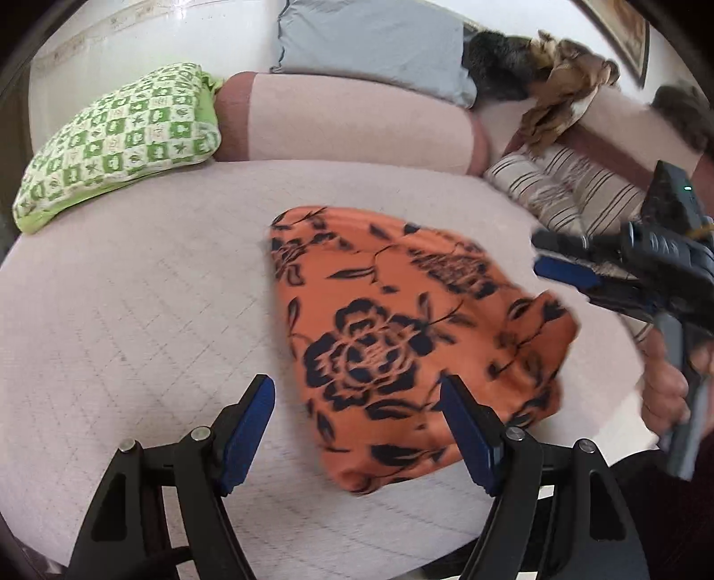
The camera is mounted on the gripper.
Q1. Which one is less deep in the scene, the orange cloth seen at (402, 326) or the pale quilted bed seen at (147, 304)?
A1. orange cloth

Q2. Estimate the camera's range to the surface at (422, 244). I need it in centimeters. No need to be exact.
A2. 28

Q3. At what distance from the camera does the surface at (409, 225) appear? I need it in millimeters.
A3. 293

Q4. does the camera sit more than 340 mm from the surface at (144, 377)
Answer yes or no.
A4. no

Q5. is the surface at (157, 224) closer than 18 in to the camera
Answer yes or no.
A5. yes

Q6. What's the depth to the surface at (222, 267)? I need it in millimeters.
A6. 281

